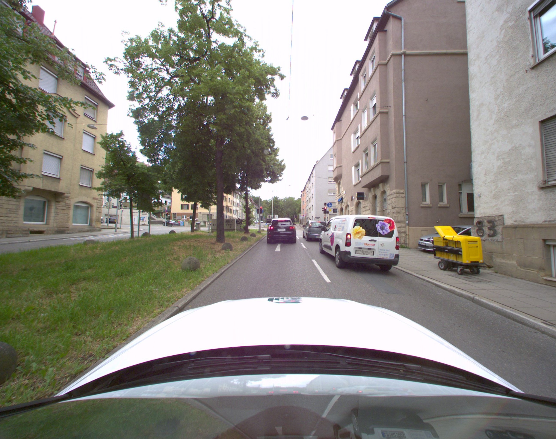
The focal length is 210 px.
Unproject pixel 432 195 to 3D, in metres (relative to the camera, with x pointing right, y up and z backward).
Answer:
(8.84, 1.32, -12.20)

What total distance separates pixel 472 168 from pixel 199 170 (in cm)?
1198

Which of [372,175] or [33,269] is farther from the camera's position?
[372,175]

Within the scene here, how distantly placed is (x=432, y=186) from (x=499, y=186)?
20.8ft

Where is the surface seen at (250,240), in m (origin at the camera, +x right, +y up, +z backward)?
(-2.01, -1.44, -13.47)

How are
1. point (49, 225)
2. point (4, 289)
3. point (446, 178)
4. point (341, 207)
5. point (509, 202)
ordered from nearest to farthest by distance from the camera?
point (4, 289) → point (509, 202) → point (446, 178) → point (49, 225) → point (341, 207)

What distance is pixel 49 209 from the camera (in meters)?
16.4

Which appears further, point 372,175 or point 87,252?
point 372,175

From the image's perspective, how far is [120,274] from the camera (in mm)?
4795

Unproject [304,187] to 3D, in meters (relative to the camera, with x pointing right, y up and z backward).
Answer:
(7.42, 10.20, -68.64)

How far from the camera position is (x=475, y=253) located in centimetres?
619

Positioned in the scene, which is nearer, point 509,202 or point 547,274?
point 547,274

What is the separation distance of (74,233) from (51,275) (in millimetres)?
18845

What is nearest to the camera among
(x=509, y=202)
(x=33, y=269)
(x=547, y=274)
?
(x=33, y=269)

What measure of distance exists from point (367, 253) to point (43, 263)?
29.0 ft

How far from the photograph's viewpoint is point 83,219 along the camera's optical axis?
19740 mm

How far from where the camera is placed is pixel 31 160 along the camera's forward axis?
19.4 feet

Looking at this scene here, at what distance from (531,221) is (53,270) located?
1175 cm

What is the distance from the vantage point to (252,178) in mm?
13675

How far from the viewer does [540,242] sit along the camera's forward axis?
528 cm

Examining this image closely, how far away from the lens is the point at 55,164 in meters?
16.1

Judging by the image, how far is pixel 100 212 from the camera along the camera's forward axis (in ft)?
67.8

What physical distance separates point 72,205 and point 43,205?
171 centimetres
